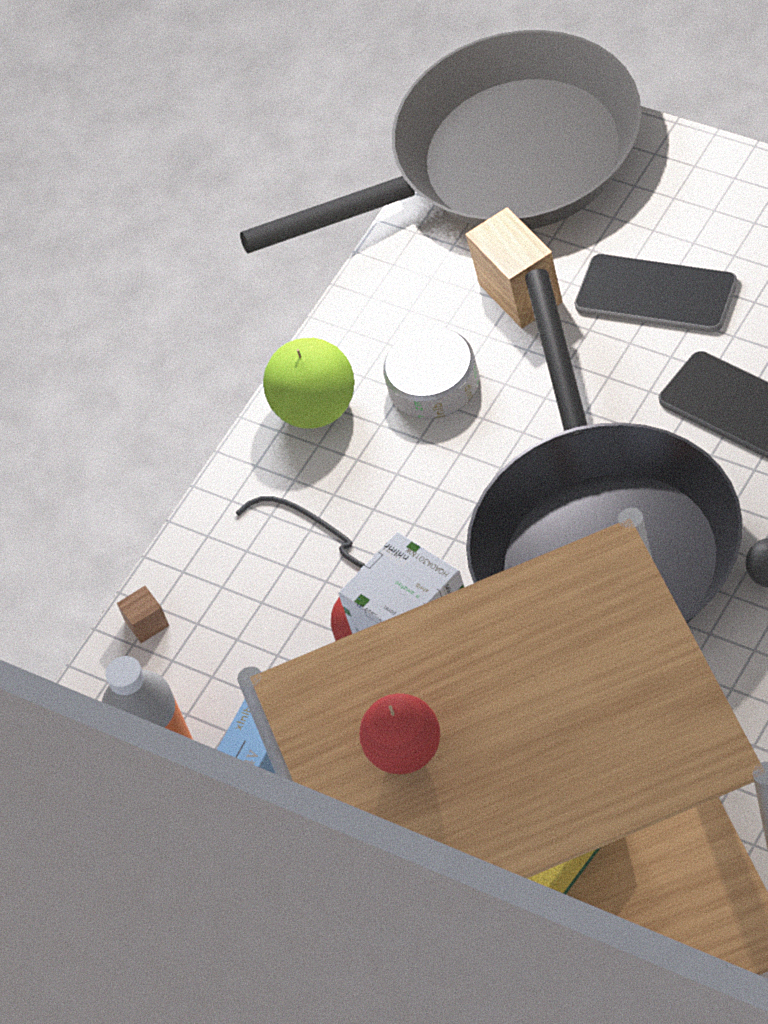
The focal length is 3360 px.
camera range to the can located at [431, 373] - 3.05 metres.
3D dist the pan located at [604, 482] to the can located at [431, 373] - 0.19 metres.
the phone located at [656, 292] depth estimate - 3.09 metres.
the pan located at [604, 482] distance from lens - 2.98 metres.
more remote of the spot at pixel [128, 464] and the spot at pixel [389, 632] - The spot at pixel [128, 464].
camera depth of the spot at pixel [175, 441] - 4.14 metres.
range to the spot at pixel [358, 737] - 2.53 metres.
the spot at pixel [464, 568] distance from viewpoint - 2.96 metres.
